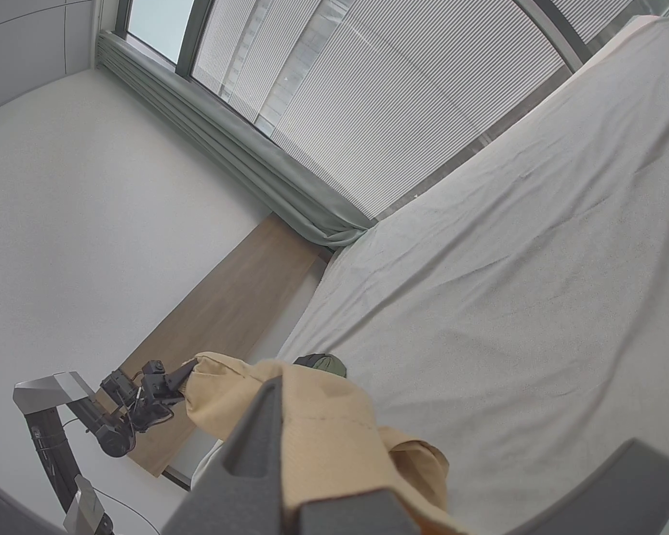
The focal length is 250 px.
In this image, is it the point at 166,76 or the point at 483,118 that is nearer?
the point at 483,118

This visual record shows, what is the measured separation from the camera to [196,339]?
0.952 m

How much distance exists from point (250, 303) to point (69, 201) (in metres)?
1.108

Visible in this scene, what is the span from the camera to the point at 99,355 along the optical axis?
700 mm

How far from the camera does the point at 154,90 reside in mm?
1108

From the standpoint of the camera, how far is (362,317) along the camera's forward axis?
2.485 ft

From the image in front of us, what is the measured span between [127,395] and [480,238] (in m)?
0.837

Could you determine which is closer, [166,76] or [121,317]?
[121,317]

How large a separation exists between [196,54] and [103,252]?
4.521 ft

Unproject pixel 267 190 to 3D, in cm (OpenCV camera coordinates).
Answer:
(-38.1, -44.7, 136.6)

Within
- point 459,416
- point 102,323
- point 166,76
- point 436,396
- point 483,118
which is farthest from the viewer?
point 166,76

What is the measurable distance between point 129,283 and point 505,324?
4.256ft

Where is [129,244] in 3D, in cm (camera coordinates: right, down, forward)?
(-96.9, -9.6, 93.6)

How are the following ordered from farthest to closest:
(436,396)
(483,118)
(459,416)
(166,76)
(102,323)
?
1. (166,76)
2. (483,118)
3. (102,323)
4. (436,396)
5. (459,416)

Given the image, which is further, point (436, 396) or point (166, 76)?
point (166, 76)

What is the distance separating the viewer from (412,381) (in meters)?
0.456

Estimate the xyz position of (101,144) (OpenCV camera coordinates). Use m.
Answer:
(-1.368, -0.729, 0.973)

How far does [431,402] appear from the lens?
15.36 inches

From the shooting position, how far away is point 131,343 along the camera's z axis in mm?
804

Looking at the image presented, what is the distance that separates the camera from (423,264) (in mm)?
716

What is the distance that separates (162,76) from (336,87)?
3.644ft

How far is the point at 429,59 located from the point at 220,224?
134.2 centimetres

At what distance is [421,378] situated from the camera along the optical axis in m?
0.446
